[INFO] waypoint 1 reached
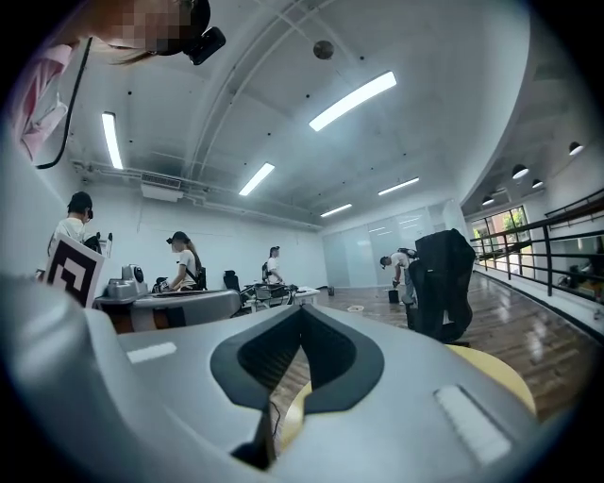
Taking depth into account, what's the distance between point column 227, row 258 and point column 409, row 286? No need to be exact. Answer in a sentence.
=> Going straight from point column 227, row 258 to point column 409, row 286 covers 14 ft.
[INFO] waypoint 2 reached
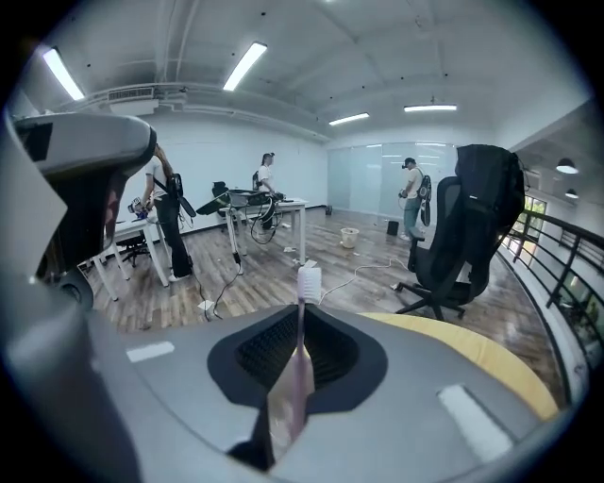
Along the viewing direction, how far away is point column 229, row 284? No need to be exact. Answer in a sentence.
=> The range from the camera to point column 229, row 284 is 4 ft.
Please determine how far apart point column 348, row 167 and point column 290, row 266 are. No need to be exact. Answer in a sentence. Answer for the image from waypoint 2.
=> In the real scene, point column 348, row 167 and point column 290, row 266 are separated by 14 ft, point to point.
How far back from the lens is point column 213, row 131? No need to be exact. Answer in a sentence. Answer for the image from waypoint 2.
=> The estimated depth of point column 213, row 131 from the camera is 8 ft.
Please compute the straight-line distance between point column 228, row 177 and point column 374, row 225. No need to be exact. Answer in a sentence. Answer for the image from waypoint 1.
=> The Euclidean distance from point column 228, row 177 to point column 374, row 225 measures 16 ft.
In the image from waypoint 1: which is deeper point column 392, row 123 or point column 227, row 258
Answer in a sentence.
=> Of the two, point column 392, row 123 and point column 227, row 258, the farther is point column 227, row 258.
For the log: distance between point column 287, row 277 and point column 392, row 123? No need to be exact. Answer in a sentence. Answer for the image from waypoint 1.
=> The distance separating point column 287, row 277 and point column 392, row 123 is roughly 16 ft.
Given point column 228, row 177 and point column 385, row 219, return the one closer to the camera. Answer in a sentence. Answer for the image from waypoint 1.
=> Depth-wise, of point column 228, row 177 and point column 385, row 219, the nearer is point column 228, row 177.
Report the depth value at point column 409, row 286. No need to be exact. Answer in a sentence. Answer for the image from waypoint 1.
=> From the lens, point column 409, row 286 is about 8 ft away.
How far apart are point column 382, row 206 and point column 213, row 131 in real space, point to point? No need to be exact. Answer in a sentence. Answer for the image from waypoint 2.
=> The straight-line distance between point column 382, row 206 and point column 213, row 131 is 16 ft.
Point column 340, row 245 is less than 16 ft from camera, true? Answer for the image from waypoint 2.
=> yes
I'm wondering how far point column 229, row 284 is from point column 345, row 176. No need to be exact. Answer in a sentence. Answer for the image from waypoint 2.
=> As the crow flies, point column 345, row 176 to point column 229, row 284 is 16 ft.
